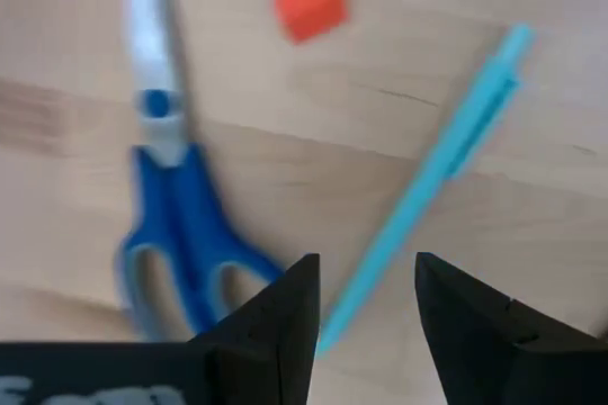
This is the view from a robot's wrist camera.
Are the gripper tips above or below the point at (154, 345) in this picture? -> Above
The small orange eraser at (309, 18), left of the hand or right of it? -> Left
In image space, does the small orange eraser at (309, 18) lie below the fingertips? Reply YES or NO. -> NO
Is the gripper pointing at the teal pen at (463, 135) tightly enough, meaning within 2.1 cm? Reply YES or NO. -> NO
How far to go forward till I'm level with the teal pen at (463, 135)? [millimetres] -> Approximately 28 mm
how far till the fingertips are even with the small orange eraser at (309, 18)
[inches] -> Approximately 1.3 in
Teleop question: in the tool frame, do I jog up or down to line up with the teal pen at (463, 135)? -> Up
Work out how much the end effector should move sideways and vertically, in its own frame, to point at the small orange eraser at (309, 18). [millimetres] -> 18 mm left / 70 mm up
